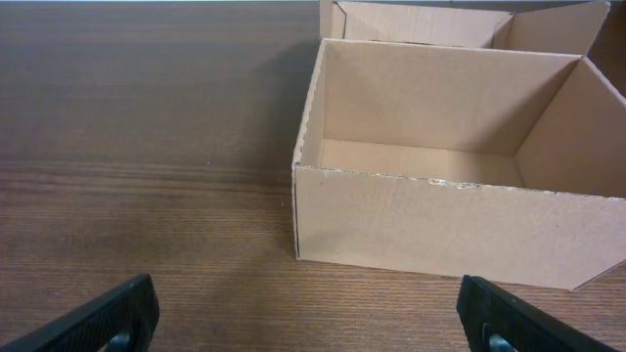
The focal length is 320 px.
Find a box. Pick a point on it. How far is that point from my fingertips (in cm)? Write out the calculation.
Where the fingertips would meet: pixel (309, 291), depth ~ 9.5 cm
Box: pixel (460, 154), depth ~ 30.3 cm
Ahead = object depth - fingertip depth = 30.3 - 9.5 = 20.8 cm
Right of the fingertips ~ 14.4 cm
Down from the fingertips ~ -5.4 cm
Straight-line distance = sqrt(ahead**2 + right**2 + down**2) = sqrt(20.8**2 + 14.4**2 + (-5.4)**2) = 25.9 cm
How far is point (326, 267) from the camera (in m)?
0.231
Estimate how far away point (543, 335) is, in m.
0.063
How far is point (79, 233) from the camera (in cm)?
25.0
